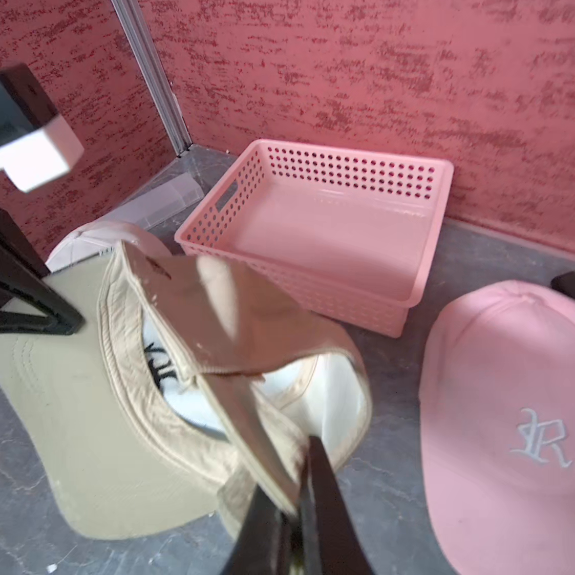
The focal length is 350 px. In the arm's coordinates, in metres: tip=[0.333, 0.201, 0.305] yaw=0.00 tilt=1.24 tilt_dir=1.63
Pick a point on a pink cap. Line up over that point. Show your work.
Pink cap: at (519, 418)
Going straight down, the gripper lands at: (294, 457)
Offset right in the picture ≈ 0.152 m
Offset up in the picture ≈ 0.082 m
Picture right, in the arm's axes = (cos(yaw), sin(yaw)) = (cos(0.00), sin(0.00)) = (1.000, 0.000)
Picture up, in the arm's axes = (-sin(yaw), cos(yaw)) = (0.000, 1.000)
Move = offset right × picture right + offset up × picture up = 0.152 × (1.000, 0.000) + 0.082 × (0.000, 1.000) = (0.152, 0.082) m
Target = tip + move = (0.333, 0.201) + (0.152, 0.082) = (0.485, 0.283) m
Length of the move = √(0.152² + 0.082²) = 0.173 m
Lined up before the move (within 0.02 m)? 0.173 ≥ 0.02, so no
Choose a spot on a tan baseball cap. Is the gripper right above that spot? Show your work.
Tan baseball cap: at (105, 428)
Going straight down, the gripper lands at: (294, 457)
Offset right in the picture ≈ -0.158 m
Offset up in the picture ≈ 0.061 m
Picture right, in the arm's axes = (cos(yaw), sin(yaw)) = (cos(0.00), sin(0.00)) = (1.000, 0.000)
Picture up, in the arm's axes = (-sin(yaw), cos(yaw)) = (0.000, 1.000)
Move = offset right × picture right + offset up × picture up = -0.158 × (1.000, 0.000) + 0.061 × (0.000, 1.000) = (-0.158, 0.061) m
Target = tip + move = (0.333, 0.201) + (-0.158, 0.061) = (0.175, 0.262) m
Length of the move = √((-0.158)² + 0.061²) = 0.169 m
Lined up (within 0.02 m)? 0.169 ≥ 0.02, so no
